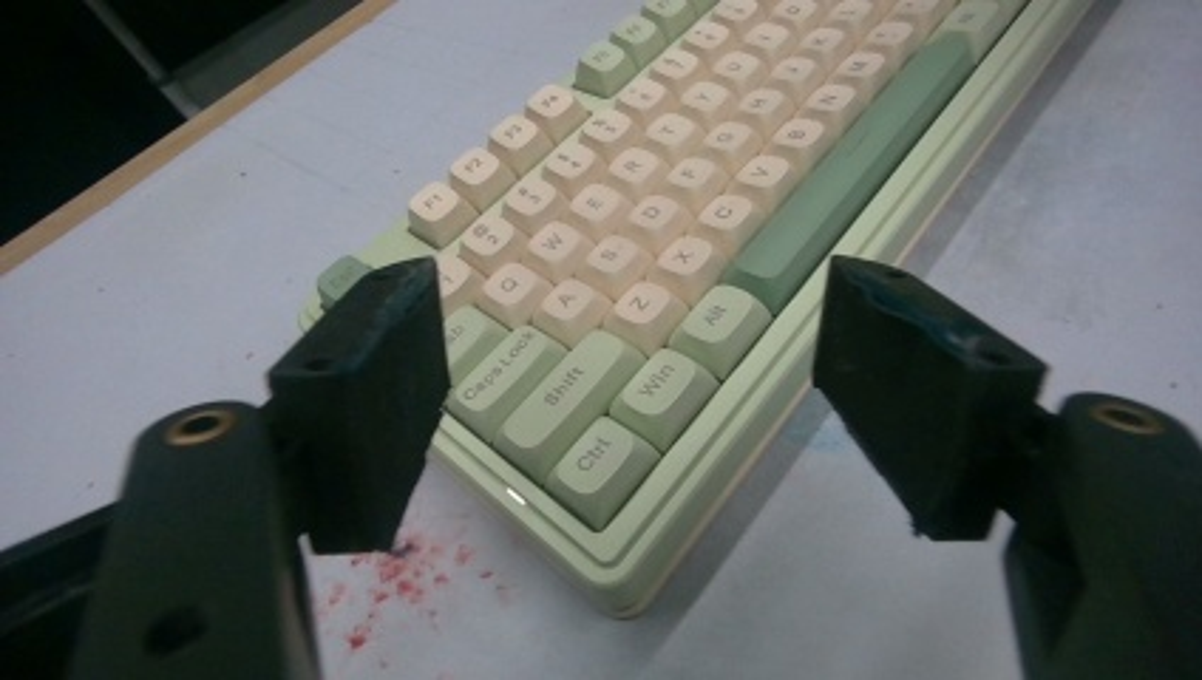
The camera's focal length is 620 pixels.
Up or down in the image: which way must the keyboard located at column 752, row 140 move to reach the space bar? Down
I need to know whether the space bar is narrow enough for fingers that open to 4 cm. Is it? Yep
